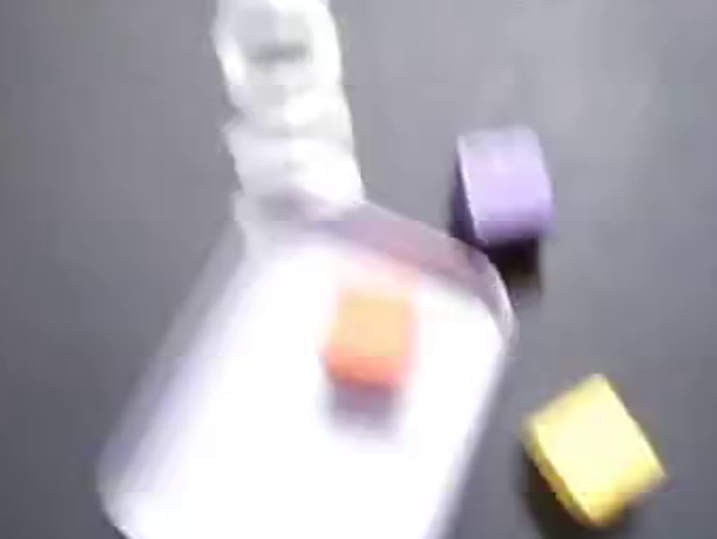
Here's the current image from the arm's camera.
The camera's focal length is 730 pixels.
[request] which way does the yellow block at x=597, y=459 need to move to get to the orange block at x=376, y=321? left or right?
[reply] Left.
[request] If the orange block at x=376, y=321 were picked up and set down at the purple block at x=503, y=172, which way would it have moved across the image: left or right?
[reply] Right.
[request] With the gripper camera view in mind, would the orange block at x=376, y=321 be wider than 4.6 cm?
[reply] No.
